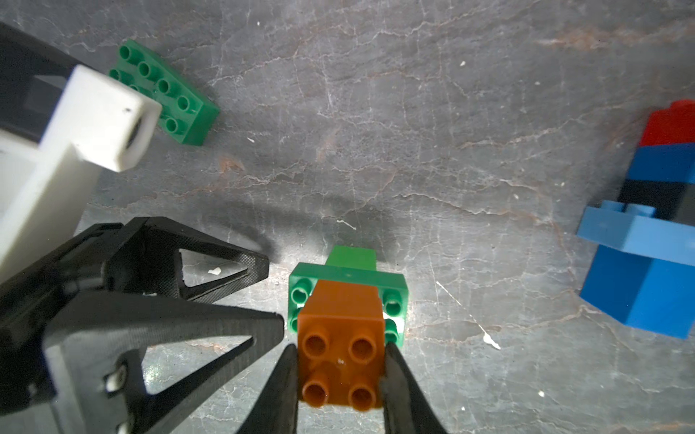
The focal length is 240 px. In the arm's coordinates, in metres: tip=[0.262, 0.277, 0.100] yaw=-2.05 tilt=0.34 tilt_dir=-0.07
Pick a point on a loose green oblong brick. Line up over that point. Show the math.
Loose green oblong brick: pixel (169, 97)
Where the gripper would land: (342, 354)
Gap right in the image ≈ -0.128 m
Gap up in the image ≈ 0.113 m
Image right, in the arm's axes = (cos(yaw), sin(yaw)) = (cos(-2.05), sin(-2.05)) = (-0.461, -0.887)
Image up, in the arm's axes = (-sin(yaw), cos(yaw)) = (0.887, -0.461)
Move = gap right × image right + gap up × image up = -0.128 × (-0.461, -0.887) + 0.113 × (0.887, -0.461) = (0.159, 0.061) m
Goal = tip + move = (0.262, 0.277) + (0.159, 0.061) = (0.421, 0.338) m
Length of the move = √(0.159² + 0.061²) = 0.170 m
Already lined up (within 0.02 m)? 0.170 ≥ 0.02, so no
